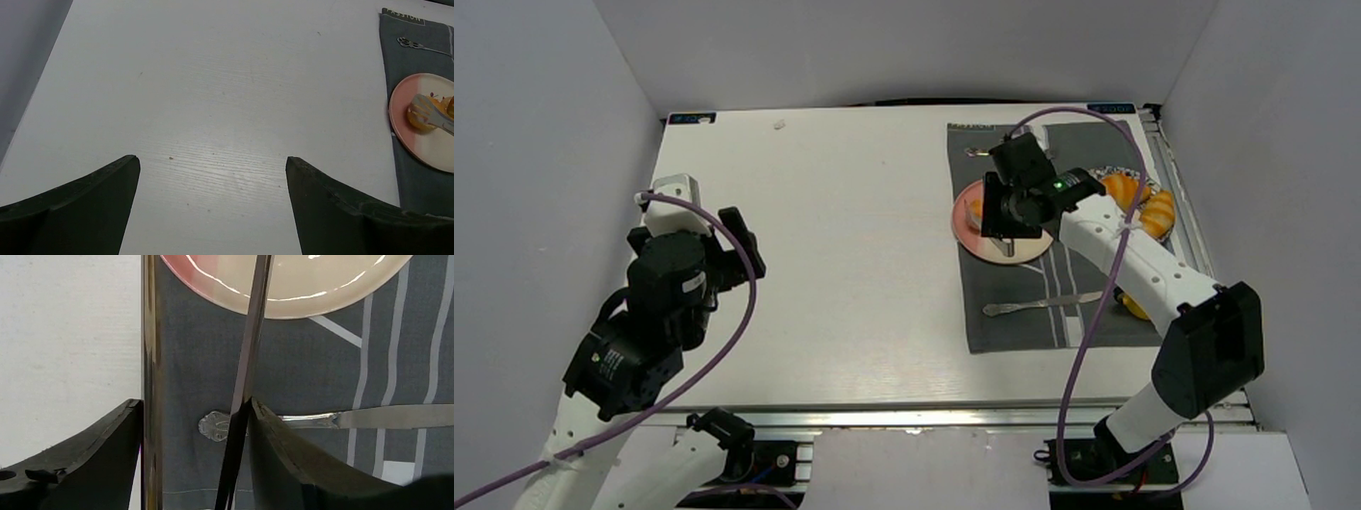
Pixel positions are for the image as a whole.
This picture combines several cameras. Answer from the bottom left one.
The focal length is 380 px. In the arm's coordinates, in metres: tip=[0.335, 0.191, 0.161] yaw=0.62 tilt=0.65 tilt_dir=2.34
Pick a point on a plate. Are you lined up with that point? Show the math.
Plate: pixel (355, 274)
Going straight down, the gripper lands at: (223, 345)
Offset right in the picture ≈ 0.091 m
Offset up in the picture ≈ 0.053 m
Picture right, in the arm's axes = (cos(yaw), sin(yaw)) = (cos(0.62), sin(0.62)) = (0.814, 0.581)
Picture up, in the arm's axes = (-sin(yaw), cos(yaw)) = (-0.581, 0.814)
Move = offset right × picture right + offset up × picture up = 0.091 × (0.814, 0.581) + 0.053 × (-0.581, 0.814) = (0.043, 0.096) m
New position = tip + move = (0.335, 0.191) + (0.043, 0.096) = (0.378, 0.287) m
Length of the move = √(0.043² + 0.096²) = 0.105 m
Lined up (within 0.02 m)? 0.105 ≥ 0.02, so no
